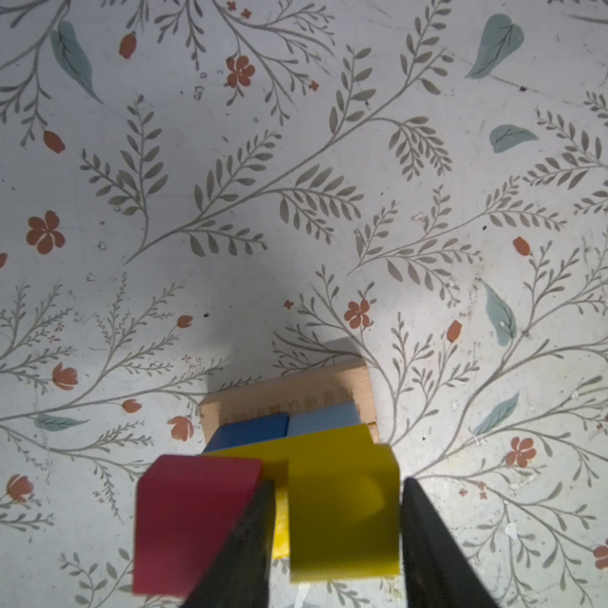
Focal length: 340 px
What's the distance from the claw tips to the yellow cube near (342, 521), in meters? 0.005 meters.
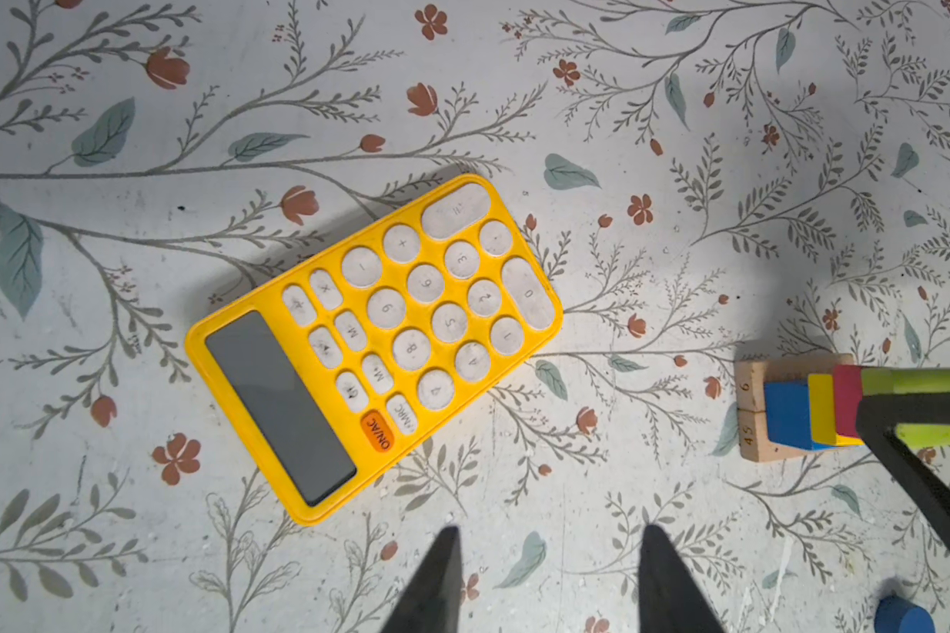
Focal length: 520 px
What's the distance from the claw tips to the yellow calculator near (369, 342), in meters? 0.147 meters.
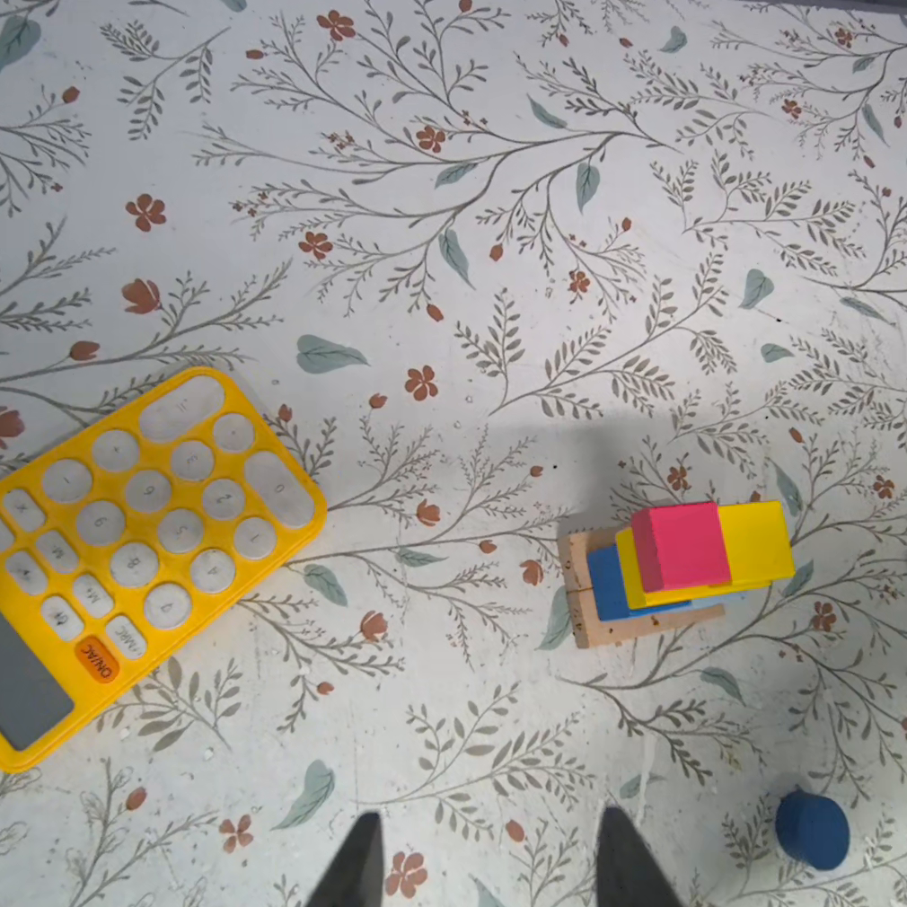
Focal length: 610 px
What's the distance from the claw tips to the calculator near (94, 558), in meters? 0.201 meters.
